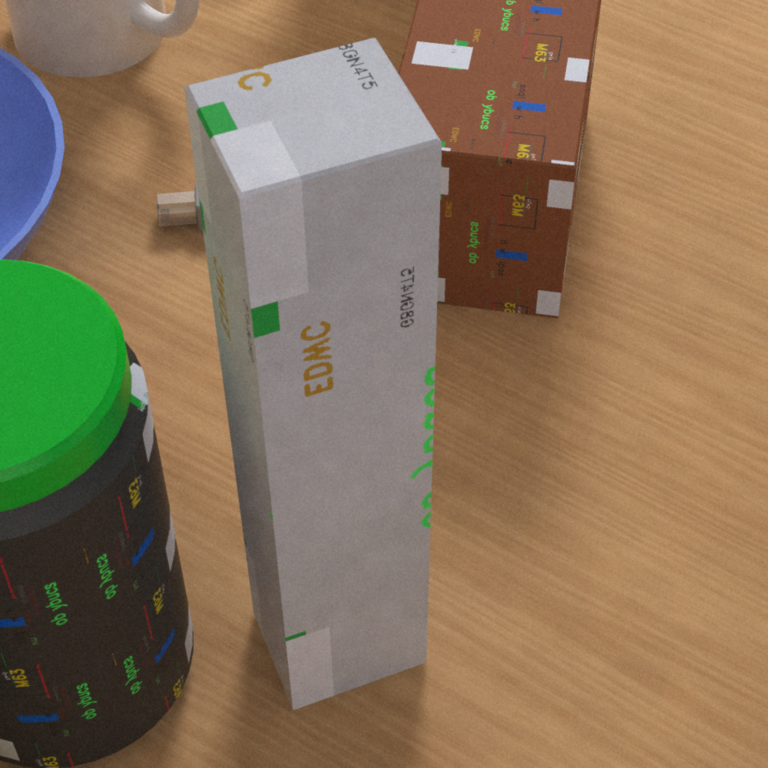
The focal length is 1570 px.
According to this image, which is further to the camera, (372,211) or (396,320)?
(396,320)

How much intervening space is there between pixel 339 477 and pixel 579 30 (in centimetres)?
24.6

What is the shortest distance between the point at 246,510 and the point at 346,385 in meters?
0.087

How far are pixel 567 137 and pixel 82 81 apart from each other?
0.242 meters

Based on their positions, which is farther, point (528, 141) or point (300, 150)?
point (528, 141)

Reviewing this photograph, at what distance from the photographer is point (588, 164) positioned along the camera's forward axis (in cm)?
64.2

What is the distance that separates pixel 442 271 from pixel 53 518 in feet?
0.774

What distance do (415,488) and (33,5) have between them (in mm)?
336

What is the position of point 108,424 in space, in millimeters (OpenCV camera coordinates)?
(-67, 10, 381)

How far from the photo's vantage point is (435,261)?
0.356 meters

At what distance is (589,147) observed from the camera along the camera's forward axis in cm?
64.9

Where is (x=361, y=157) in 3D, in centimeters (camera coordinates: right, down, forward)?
(-0.5, -4.7, 32.5)

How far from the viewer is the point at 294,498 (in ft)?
1.321

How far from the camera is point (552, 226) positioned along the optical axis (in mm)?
552

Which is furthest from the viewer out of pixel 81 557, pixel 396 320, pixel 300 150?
pixel 81 557

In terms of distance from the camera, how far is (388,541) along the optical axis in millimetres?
435

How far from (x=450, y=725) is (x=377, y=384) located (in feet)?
0.483

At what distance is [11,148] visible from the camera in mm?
620

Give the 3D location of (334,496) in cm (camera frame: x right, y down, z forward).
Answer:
(-1.3, 2.9, 40.9)

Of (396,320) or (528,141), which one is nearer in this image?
(396,320)

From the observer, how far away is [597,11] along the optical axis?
22.99 inches

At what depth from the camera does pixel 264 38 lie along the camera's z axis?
69.6cm

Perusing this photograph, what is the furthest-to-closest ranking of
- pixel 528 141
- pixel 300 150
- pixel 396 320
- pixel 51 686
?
1. pixel 528 141
2. pixel 51 686
3. pixel 396 320
4. pixel 300 150
